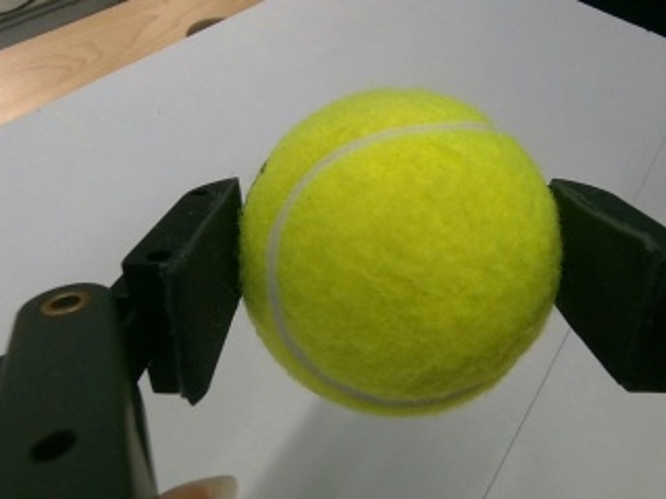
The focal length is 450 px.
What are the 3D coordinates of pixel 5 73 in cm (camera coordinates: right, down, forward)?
(-22.2, -12.0, 32.1)

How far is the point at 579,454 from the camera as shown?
0.172 m

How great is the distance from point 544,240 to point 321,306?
45 mm

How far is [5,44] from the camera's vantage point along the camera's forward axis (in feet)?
4.751

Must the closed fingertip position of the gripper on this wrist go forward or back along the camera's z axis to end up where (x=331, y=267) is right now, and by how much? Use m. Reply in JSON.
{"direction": "back", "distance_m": 0.026}

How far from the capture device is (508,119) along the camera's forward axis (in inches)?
11.49

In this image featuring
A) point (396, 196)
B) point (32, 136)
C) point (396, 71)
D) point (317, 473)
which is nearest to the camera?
point (396, 196)

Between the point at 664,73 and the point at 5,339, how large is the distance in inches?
18.14

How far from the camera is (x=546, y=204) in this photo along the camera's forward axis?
0.288 ft

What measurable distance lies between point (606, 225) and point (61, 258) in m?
0.218

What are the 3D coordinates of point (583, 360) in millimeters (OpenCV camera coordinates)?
(113, 50, 196)

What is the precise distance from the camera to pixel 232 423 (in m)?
0.174

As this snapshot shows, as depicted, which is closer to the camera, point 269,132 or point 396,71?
point 269,132

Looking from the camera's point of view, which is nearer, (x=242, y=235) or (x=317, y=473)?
(x=242, y=235)

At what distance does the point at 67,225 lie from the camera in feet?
0.735

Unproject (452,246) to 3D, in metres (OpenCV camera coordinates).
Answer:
(0.021, -0.001, 0.078)

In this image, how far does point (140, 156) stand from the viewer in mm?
252

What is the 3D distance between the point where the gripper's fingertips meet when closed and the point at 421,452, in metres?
0.106

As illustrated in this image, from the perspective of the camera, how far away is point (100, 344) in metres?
0.066

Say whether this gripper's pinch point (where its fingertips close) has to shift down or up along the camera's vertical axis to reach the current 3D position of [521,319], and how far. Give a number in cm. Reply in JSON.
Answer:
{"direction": "down", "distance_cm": 1.8}

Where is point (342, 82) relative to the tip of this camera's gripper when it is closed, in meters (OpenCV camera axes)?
(-0.005, -0.108, 0.197)

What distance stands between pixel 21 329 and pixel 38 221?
18.3cm

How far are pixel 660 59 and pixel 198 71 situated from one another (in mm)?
365

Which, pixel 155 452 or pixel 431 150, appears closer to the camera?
pixel 431 150

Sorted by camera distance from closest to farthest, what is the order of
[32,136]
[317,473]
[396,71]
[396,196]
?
1. [396,196]
2. [317,473]
3. [32,136]
4. [396,71]

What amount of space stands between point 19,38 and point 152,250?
71.39 inches

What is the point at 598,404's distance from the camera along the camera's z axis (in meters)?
0.185
